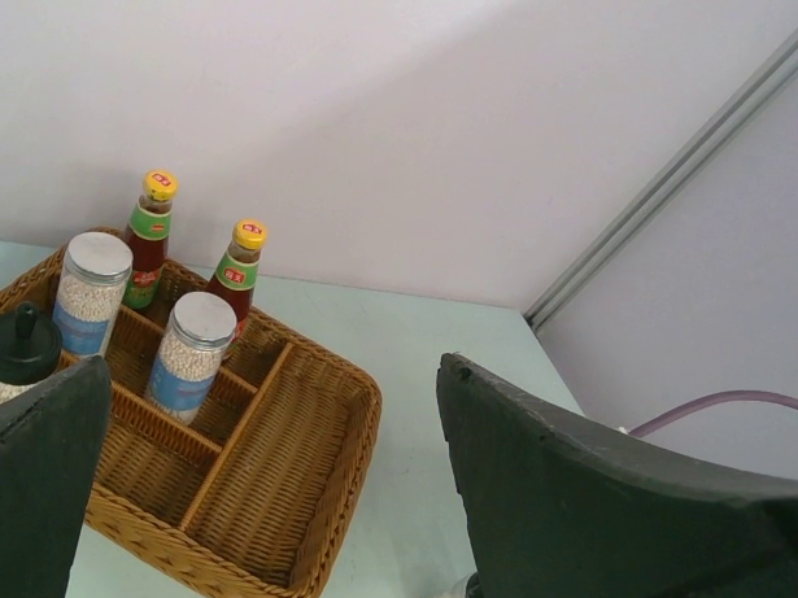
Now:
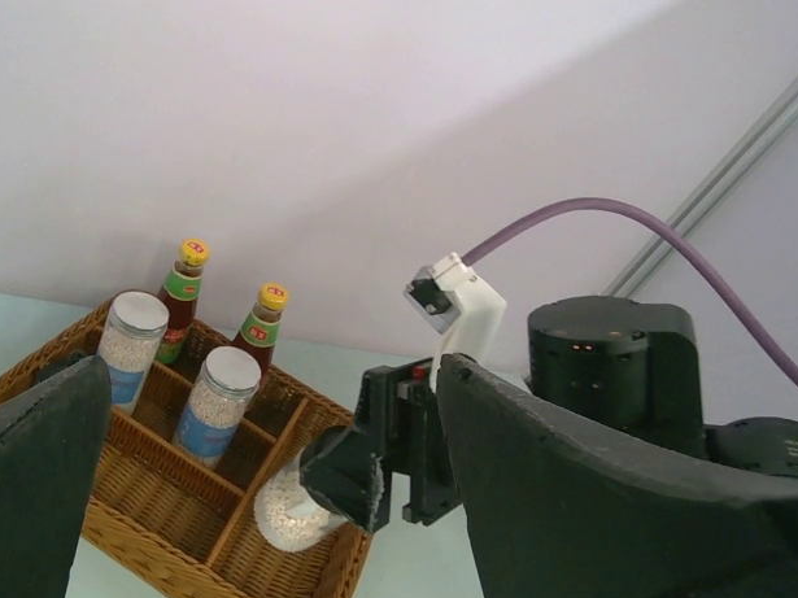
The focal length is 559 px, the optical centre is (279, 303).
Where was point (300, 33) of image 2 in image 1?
out of view
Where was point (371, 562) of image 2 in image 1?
[357, 517]
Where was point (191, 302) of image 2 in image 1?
[161, 242]
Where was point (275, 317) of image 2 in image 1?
[253, 257]
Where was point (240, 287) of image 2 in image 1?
[215, 221]
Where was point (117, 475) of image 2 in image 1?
hidden
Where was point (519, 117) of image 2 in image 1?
[530, 24]
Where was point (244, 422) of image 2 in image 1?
[222, 371]
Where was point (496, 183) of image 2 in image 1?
[501, 103]
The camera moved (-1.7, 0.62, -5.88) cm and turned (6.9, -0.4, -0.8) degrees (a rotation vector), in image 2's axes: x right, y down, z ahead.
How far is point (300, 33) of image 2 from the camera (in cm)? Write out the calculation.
Same point in image 1: out of view, so can't triangulate
Depth: about 59.5 cm
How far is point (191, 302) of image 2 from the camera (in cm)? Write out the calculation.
Same point in image 1: (161, 242)
Lens distortion: small
With the camera's turn undone = (161, 242) rotated by (-6.9, 0.4, 0.8) degrees = (166, 308)
Disparity in x = 166 - 191 = -25 px
Pixels from centre = 166 - 279 = -113 px
Depth = (focal length * move right - pixels from centre * move ahead) / disparity = (559 * (-1.7) - (-113) * (-5.88)) / (-25) = (-950.3 - 664.44) / (-25) = -1614.74 / (-25) = 64.6 cm
